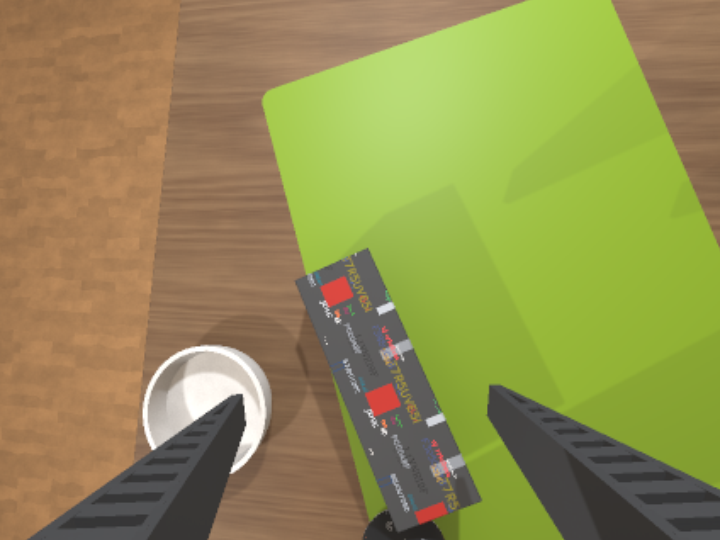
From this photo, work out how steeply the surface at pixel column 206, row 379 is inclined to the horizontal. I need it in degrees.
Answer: about 0 deg
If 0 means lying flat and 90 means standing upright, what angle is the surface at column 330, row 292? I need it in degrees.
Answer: about 0 deg
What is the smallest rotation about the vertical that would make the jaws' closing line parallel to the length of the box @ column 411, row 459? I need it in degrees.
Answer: about 69 deg
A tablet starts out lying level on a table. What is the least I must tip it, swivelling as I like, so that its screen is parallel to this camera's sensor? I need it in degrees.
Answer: about 9 deg
